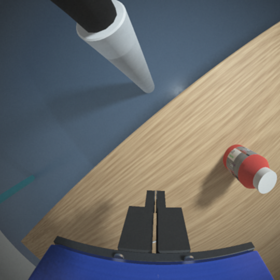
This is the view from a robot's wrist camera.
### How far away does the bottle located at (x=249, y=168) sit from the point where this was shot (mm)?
146 mm

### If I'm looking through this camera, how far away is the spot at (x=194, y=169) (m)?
0.232 m

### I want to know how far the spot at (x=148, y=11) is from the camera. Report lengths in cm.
89.3 cm

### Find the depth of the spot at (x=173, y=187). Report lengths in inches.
9.6 in

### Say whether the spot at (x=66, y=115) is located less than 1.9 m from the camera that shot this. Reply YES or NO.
YES

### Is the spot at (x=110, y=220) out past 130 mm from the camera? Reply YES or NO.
YES

